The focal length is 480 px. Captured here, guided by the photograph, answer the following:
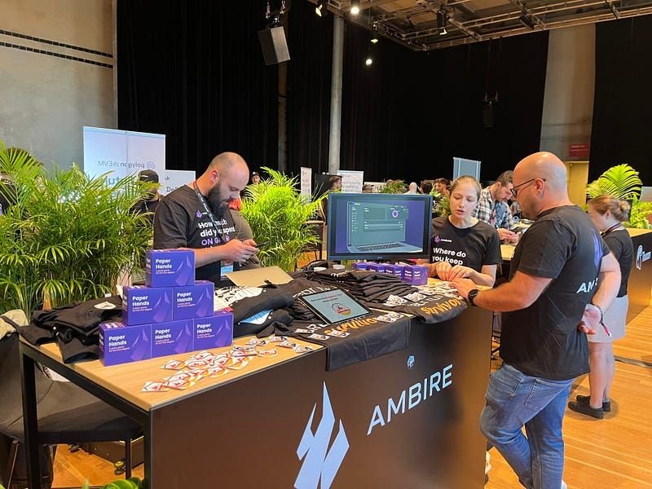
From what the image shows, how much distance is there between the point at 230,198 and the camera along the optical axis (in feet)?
8.15

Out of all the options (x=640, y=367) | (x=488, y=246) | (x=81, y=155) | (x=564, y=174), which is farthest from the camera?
(x=81, y=155)

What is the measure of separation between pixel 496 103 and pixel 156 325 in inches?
530

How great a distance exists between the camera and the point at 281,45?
568 centimetres

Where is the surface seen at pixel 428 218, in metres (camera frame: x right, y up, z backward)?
(0.49, 0.13, -2.29)

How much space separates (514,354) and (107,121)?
7.56 meters

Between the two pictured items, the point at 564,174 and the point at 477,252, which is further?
the point at 477,252

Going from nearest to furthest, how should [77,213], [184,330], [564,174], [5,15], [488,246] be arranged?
1. [184,330]
2. [564,174]
3. [77,213]
4. [488,246]
5. [5,15]

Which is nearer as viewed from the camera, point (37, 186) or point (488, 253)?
point (37, 186)

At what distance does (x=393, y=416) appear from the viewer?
64.9 inches

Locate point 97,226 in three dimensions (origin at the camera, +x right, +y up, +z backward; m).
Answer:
(-1.04, 0.08, -2.18)

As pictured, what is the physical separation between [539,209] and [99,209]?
6.10 ft

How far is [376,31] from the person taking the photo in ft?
38.4

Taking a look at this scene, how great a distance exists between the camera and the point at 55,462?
233cm

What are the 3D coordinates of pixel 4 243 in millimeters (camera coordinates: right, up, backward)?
(-1355, 5, -2031)

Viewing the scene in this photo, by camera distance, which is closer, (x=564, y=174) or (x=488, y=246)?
(x=564, y=174)

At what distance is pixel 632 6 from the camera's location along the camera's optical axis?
10.3 metres

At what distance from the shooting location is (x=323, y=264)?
2.36 metres

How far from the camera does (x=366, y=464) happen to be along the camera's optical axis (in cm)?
154

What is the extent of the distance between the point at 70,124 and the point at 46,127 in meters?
0.36

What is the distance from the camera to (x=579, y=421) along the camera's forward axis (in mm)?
3025

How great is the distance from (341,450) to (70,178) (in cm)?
172

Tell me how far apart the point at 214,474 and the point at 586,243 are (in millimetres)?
1363
